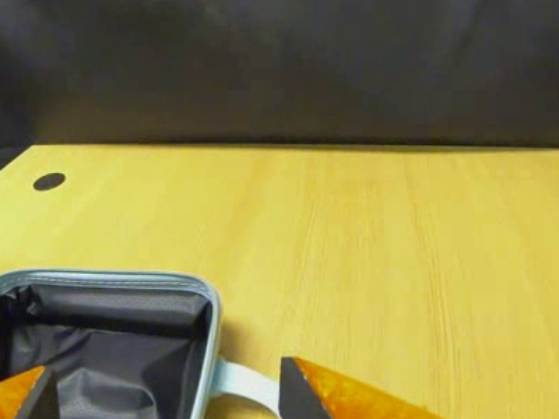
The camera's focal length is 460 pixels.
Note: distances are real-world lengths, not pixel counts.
Measured point to point, the spot at pixel (x=315, y=138) and the spot at pixel (x=35, y=407) are 596 millimeters apart.
The distance between the lens and the spot at pixel (x=11, y=14) is 519 millimeters.
distance from the spot at pixel (x=329, y=141) to the spot at pixel (x=470, y=355) is roughly 416 millimeters
